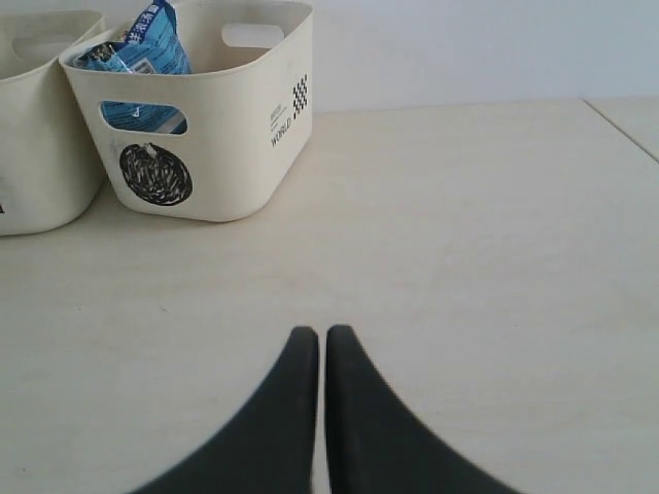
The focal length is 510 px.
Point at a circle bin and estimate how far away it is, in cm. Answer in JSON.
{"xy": [238, 154], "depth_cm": 43.1}
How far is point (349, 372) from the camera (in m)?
0.09
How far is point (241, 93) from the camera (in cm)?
40.1
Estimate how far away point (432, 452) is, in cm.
6.9
